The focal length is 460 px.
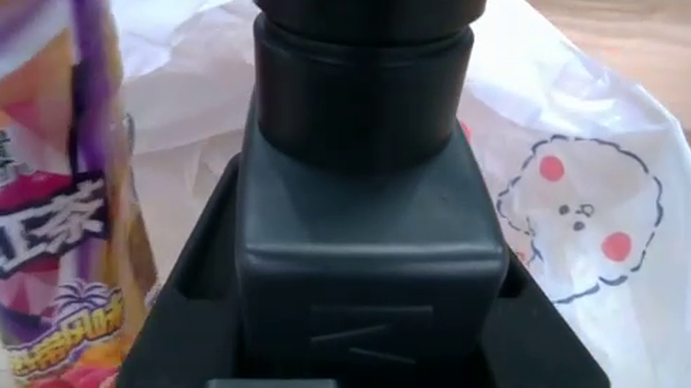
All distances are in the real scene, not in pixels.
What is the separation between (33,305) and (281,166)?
0.360ft

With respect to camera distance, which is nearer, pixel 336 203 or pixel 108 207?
pixel 336 203

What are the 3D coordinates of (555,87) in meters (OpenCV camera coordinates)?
(0.085, -0.044, 0.200)

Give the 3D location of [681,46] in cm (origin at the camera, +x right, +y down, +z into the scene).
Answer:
(26.3, -11.7, 39.3)

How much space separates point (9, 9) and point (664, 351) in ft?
0.69

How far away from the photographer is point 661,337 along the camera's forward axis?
0.17 metres

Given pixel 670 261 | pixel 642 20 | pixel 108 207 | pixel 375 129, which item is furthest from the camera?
pixel 642 20

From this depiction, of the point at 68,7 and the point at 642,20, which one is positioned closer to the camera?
the point at 68,7

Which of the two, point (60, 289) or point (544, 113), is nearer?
point (60, 289)

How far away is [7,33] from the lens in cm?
9.5

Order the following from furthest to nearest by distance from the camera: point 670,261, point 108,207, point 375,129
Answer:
point 670,261 > point 108,207 > point 375,129

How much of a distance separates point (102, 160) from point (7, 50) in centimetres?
3.9

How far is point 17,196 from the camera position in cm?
11.3

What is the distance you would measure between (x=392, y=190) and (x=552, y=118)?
151mm

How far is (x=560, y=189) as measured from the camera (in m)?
0.21

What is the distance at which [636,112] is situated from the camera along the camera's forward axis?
0.19 m

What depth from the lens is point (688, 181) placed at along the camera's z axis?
168 mm

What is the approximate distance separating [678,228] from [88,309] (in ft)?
0.64

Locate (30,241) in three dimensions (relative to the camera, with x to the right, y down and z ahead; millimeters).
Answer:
(-87, 13, 122)

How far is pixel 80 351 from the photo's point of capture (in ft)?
0.50

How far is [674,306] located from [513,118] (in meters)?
0.09

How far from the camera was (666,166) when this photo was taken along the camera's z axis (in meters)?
0.18

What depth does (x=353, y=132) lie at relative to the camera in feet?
0.23
